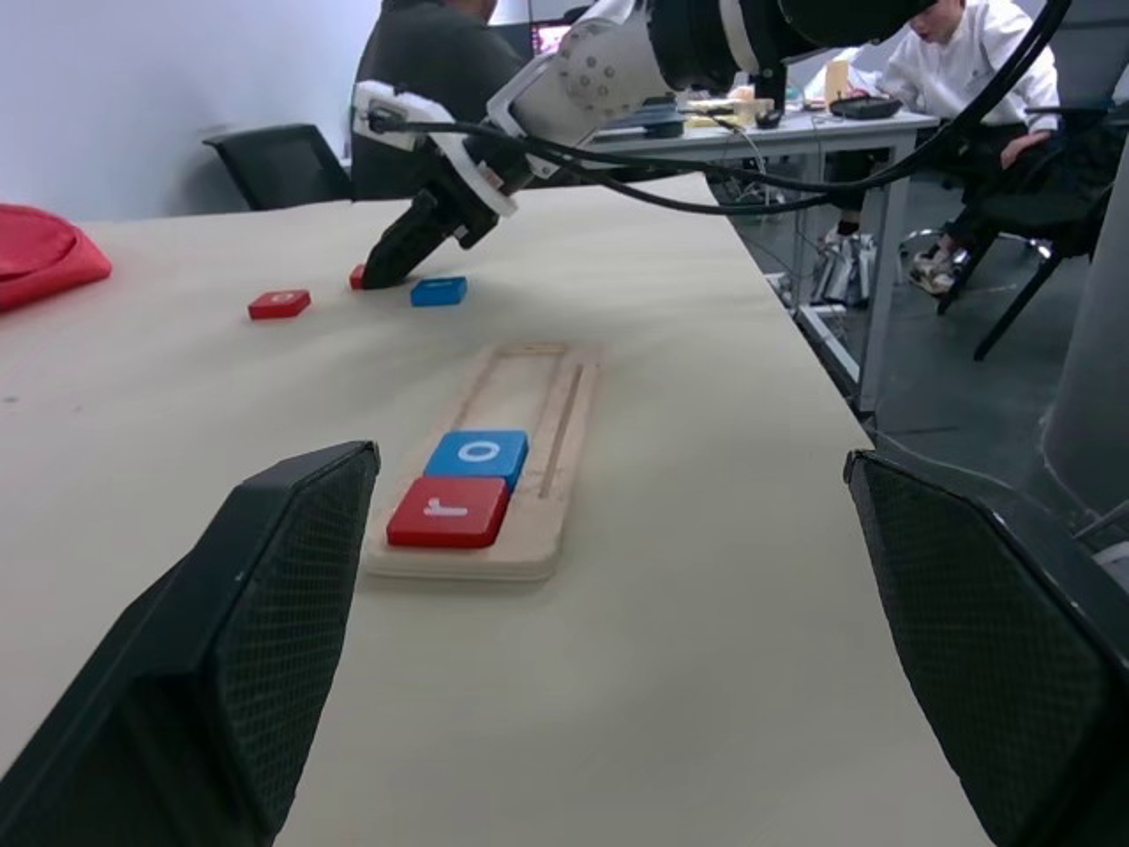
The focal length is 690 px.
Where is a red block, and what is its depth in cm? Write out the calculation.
Pixel: (445, 510)
Endpoints: (398, 511), (504, 514)
Span in the image = √((504 - 398)² + (514 - 511)²) = 106 px
Real span ≈ 3.1 cm
Depth = focal length × real span / span in the image = 690 × 3.1 / 106 = 20.2 cm
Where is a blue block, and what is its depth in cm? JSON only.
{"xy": [468, 450], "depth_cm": 22.4}
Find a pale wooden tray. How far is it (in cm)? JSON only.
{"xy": [551, 378], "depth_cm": 29.2}
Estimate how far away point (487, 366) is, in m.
0.31
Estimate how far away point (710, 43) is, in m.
0.31
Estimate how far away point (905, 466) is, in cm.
8.6
